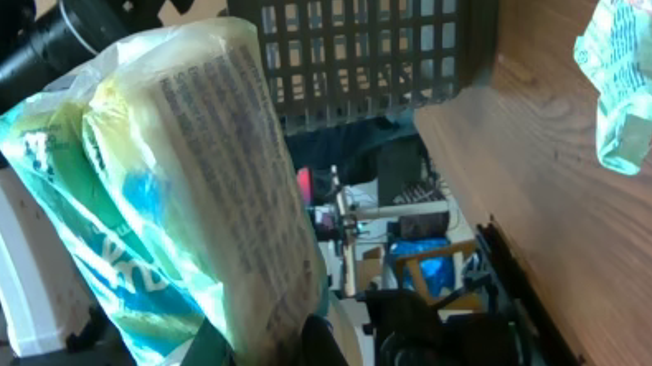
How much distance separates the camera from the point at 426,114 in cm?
89.8

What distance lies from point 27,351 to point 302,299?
48.3cm

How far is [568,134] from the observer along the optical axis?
0.442m

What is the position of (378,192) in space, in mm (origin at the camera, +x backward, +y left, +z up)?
(-3687, -349, -57)

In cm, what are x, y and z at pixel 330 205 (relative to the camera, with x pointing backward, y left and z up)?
(-327.6, -2.2, -13.1)

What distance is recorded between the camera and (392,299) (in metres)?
0.526

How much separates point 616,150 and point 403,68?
28.7cm

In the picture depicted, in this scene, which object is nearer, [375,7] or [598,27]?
[598,27]

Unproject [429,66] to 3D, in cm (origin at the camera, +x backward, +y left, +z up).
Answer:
(-57.3, -10.9, 12.4)

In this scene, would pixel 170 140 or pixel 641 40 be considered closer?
pixel 170 140

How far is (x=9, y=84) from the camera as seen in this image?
0.391 m

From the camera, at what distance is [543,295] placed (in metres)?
0.523

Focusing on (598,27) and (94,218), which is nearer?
(94,218)

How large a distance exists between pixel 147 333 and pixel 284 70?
0.472 m

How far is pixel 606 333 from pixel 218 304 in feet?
1.382

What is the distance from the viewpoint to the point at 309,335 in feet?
0.278

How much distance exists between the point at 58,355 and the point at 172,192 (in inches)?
18.76

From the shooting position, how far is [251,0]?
19.84 inches

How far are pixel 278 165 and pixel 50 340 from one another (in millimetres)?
472

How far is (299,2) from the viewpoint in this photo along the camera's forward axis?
1.690 feet

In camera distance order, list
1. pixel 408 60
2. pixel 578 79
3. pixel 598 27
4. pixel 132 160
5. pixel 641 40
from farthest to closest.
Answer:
pixel 408 60, pixel 578 79, pixel 598 27, pixel 641 40, pixel 132 160

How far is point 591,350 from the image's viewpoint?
44.7cm

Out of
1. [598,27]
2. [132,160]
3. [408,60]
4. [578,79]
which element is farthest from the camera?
[408,60]
